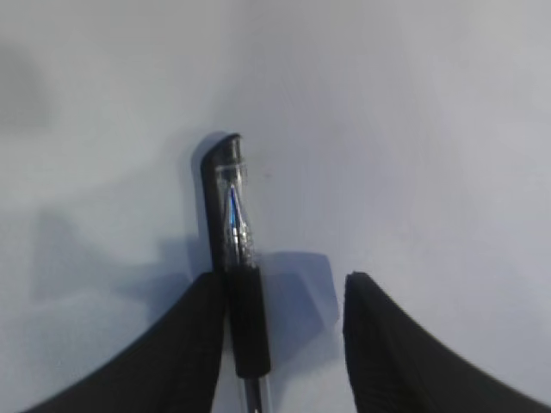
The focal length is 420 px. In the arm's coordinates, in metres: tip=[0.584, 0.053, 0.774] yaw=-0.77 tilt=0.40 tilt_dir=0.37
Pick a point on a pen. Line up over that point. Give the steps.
Pen: at (237, 259)
Spot straight below the gripper: (282, 300)
Offset right in the picture ≈ -0.013 m
Offset up in the picture ≈ 0.014 m
Picture right, in the arm's axes = (cos(yaw), sin(yaw)) = (cos(-0.77), sin(-0.77)) = (0.718, -0.696)
Picture up, in the arm's axes = (-sin(yaw), cos(yaw)) = (0.696, 0.718)
Move = offset right × picture right + offset up × picture up = -0.013 × (0.718, -0.696) + 0.014 × (0.696, 0.718) = (0.000, 0.019) m
Target = tip + move = (0.584, 0.053) + (0.000, 0.019) = (0.584, 0.072) m
Distance to move = √(0.000² + 0.019²) = 0.019 m
Lined up before the move (within 0.02 m)? 0.019 < 0.02, so yes
